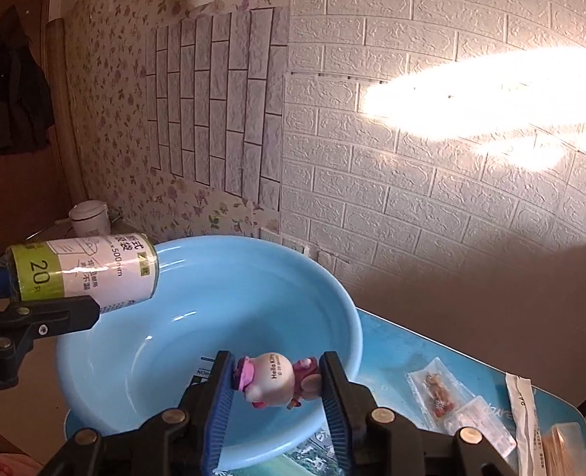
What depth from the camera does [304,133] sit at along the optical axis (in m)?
0.739

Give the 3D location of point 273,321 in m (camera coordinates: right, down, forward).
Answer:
(-0.021, 0.092, 0.321)

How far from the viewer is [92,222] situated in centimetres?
139.3

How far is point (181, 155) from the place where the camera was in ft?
3.388

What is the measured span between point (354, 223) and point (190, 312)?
53.1 cm

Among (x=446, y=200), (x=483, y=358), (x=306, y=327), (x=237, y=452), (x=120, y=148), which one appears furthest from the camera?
(x=120, y=148)

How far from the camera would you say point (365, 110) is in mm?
628

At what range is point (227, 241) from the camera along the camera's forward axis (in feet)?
1.090

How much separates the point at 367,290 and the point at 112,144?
138.6 cm

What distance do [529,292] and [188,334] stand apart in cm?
72.3

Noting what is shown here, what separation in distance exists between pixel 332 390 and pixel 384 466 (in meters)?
0.036

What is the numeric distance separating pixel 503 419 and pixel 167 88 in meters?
1.239

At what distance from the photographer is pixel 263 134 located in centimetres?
80.8

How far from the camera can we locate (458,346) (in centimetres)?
70.3

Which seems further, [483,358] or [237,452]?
[483,358]

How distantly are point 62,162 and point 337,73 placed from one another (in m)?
1.973

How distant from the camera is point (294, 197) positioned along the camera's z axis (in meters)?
0.839

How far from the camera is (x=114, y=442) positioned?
0.055 m

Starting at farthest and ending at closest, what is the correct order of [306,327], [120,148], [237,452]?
[120,148] > [306,327] > [237,452]

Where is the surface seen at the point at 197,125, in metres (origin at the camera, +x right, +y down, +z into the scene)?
(-0.312, -0.388, 0.929)

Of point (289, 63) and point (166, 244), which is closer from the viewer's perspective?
point (166, 244)

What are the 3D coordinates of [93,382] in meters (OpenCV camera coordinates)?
(-0.162, 0.111, 0.182)

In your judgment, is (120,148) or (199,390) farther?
(120,148)
